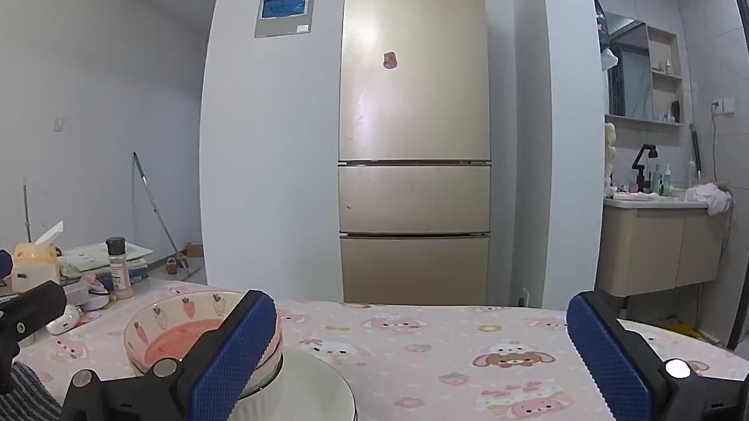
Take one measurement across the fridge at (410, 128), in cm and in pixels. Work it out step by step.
True size ≈ 49.8 cm
Opposite edges: (340, 128), (488, 128)
Size in pixels = 488 - 340 = 148 px
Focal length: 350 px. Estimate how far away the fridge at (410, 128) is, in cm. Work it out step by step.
Distance = focal length · true size / size in pixels = 350 · 49.8 / 148 = 117.8 cm
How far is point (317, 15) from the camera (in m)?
1.583
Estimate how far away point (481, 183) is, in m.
1.161
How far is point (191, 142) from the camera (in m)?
2.970
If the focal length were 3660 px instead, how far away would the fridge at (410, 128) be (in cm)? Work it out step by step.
Distance = focal length · true size / size in pixels = 3660 · 49.8 / 148 = 1231.5 cm
